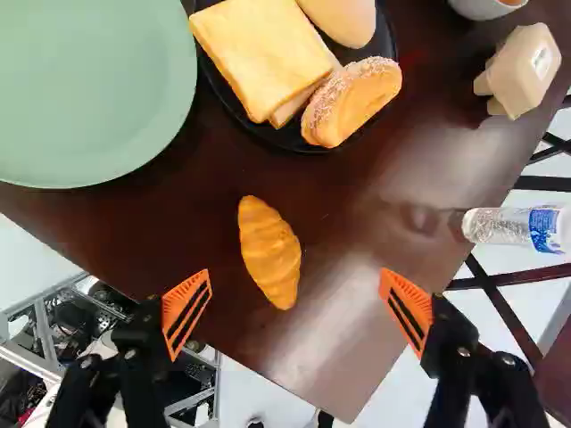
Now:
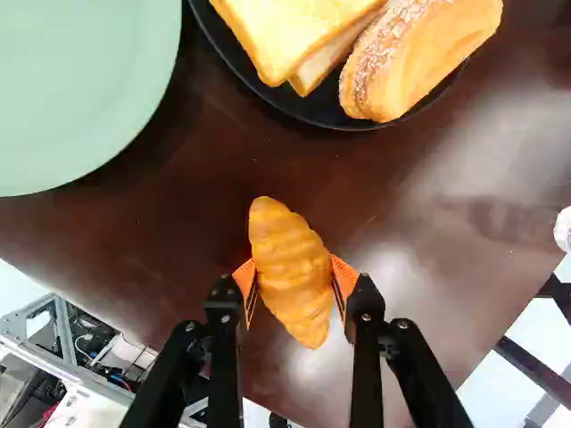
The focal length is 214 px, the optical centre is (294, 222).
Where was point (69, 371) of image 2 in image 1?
[50, 370]
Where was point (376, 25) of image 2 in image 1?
[322, 90]
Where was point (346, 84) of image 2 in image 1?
[305, 123]
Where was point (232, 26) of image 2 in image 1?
[230, 83]
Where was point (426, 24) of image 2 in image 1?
[350, 92]
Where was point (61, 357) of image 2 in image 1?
[42, 356]
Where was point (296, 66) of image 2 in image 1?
[272, 111]
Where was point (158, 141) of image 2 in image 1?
[173, 156]
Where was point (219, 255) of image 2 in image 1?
[215, 240]
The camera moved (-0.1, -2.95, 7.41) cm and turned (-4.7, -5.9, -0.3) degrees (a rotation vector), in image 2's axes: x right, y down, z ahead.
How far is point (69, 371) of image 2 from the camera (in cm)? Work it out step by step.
In image 1: (50, 370)
Lens distortion: too large to triangulate
Depth by eye ≈ 38.3 cm
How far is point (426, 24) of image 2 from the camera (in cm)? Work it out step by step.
In image 1: (350, 92)
Lens distortion: too large to triangulate
Depth by eye ≈ 13.0 cm
